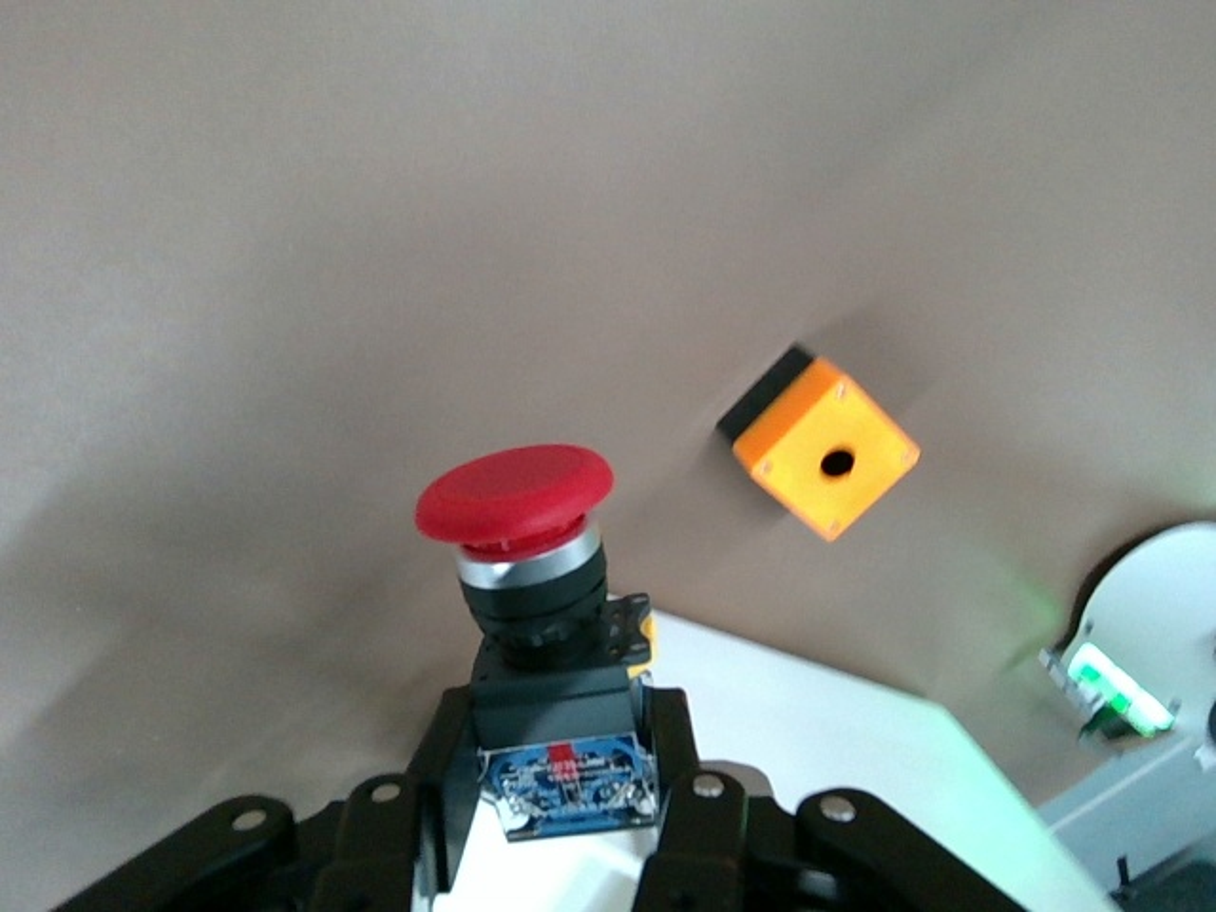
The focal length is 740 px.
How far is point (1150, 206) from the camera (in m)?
0.450
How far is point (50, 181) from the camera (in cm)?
33.4
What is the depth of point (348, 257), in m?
0.374
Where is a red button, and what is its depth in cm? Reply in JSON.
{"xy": [508, 504], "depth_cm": 13.8}
